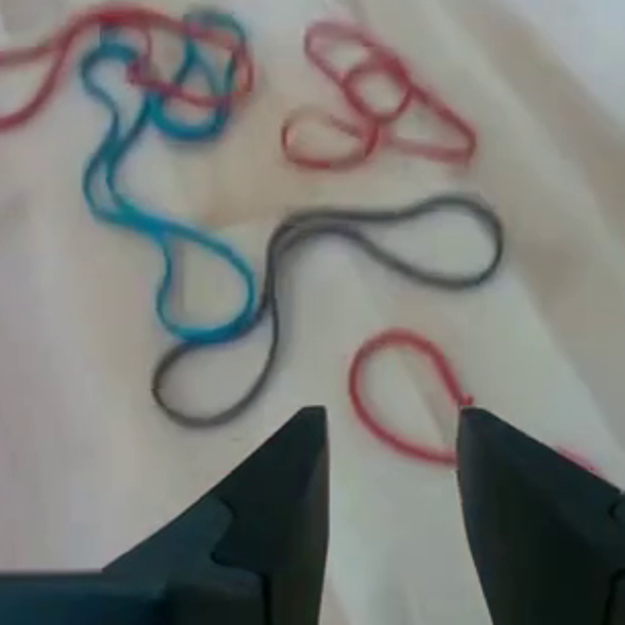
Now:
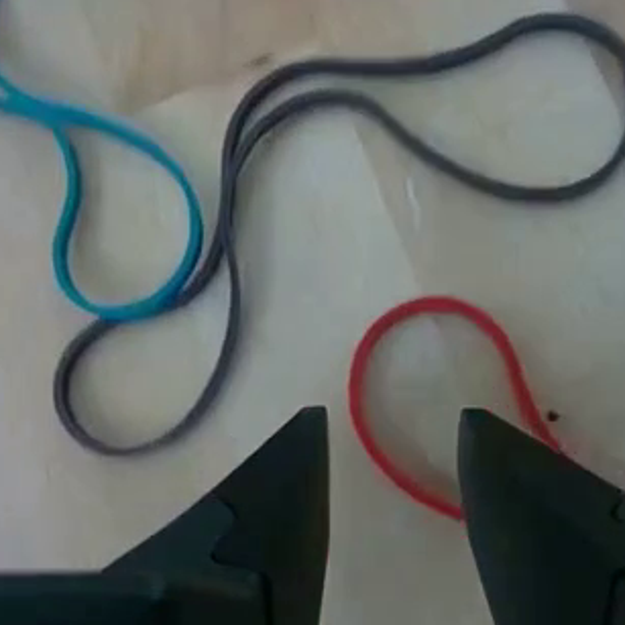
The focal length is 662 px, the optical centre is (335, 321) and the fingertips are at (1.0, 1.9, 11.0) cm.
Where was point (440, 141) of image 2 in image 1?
[395, 254]
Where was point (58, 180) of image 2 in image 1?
[156, 261]
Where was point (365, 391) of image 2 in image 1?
[358, 386]
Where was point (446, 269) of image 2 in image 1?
[403, 321]
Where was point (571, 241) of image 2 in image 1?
[473, 308]
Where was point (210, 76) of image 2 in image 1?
[256, 214]
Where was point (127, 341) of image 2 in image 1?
[202, 355]
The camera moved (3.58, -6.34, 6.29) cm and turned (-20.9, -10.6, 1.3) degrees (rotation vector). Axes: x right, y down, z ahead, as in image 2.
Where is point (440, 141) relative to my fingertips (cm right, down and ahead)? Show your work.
Same point in image 1: (395, 254)
Lens distortion: small
Without the rotation = (395, 254) rotated by (20.9, 10.6, -1.3) degrees = (533, -24)
Shift in y = -24 - 141 = -165 px
Pixels from centre = -24 - 321 = -345 px
Depth = (focal length * move down - pixels from centre * move ahead) / shift = (662 * (-6.34) - (-345) * 6.29) / (-165) = (-4197.08 - (-2170.05)) / (-165) = -2027.03 / (-165) = 12.3 cm
Right of the camera = (x - centre x) * depth / focal length = (440 - 335) * 12.3 / 662 = 2.0 cm
Down from the camera = (y - centre y) * depth / focal length = (141 - 321) * 12.3 / 662 = -3.3 cm
From the fingertips = (right, down, depth) - fingertips = (2.0, -3.3, 12.3) - (1.0, 1.9, 11.0) = (1.0, -5.2, 1.3) cm
Would closing now pinch that exact spot? no
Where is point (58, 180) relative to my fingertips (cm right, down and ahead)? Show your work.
Same point in image 1: (156, 261)
Lens distortion: small
Without the rotation = (156, 261) rotated by (20.9, 10.6, -1.3) degrees = (268, 6)
Shift in x = 268 - 58 = 210 px
Pixels from centre = 268 - 335 = -67 px
Depth = (focal length * move right - pixels from centre * move ahead) / shift = (662 * 3.58 - (-67) * 6.29) / 210 = (2369.96 - (-421.43)) / 210 = 2791.39 / 210 = 13.3 cm
Right of the camera = (x - centre x) * depth / focal length = (58 - 335) * 13.3 / 662 = -5.6 cm
Down from the camera = (y - centre y) * depth / focal length = (180 - 321) * 13.3 / 662 = -2.8 cm
From the fingertips = (right, down, depth) - fingertips = (-5.6, -2.8, 13.3) - (1.0, 1.9, 11.0) = (-6.6, -4.7, 2.3) cm
Would closing now pinch that exact spot? no
